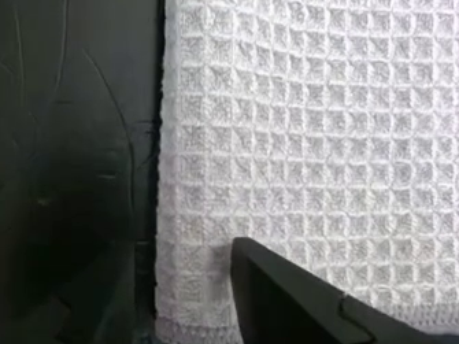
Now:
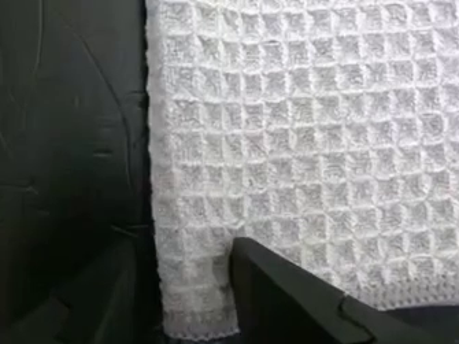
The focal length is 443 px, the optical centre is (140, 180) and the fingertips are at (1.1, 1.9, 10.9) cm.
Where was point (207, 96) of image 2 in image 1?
[215, 121]
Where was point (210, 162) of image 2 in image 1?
[215, 183]
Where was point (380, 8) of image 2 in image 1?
[388, 40]
